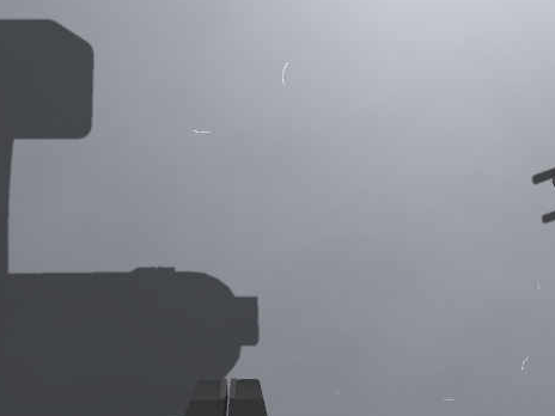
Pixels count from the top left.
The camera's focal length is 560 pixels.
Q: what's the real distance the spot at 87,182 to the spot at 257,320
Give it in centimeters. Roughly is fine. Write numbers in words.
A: ten centimetres
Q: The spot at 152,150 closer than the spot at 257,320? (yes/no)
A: yes
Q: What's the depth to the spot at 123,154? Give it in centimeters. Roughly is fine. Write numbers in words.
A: twenty-three centimetres
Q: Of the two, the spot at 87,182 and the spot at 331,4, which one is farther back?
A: the spot at 87,182
